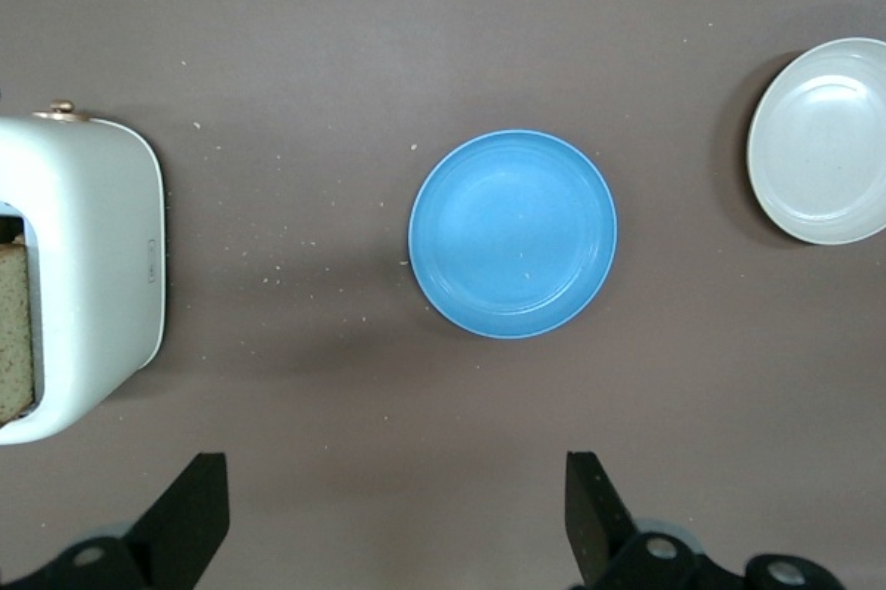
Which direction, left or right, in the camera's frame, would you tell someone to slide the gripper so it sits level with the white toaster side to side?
left

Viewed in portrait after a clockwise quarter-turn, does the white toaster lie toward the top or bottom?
top

